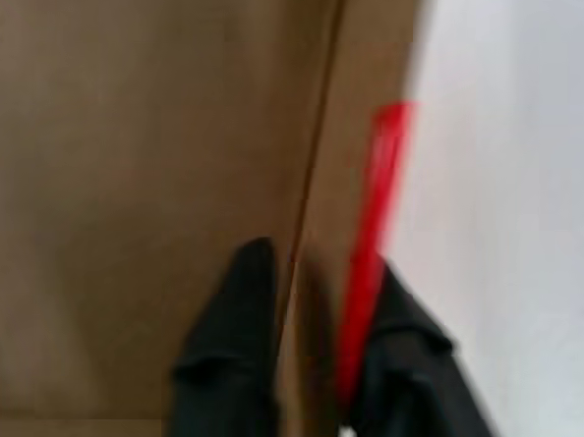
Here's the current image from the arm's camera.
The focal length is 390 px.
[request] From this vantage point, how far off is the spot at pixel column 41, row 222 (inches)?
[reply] Roughly 4.6 in from the viewpoint.
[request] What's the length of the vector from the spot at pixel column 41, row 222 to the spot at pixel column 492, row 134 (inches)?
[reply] Close to 7.1 in.
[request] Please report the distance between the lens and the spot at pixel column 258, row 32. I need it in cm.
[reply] I'd estimate 11.9 cm.
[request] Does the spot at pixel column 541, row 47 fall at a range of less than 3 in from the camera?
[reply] No
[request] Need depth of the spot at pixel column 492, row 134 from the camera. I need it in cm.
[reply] I'd say 17.5 cm.
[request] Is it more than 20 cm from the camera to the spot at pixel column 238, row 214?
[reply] No
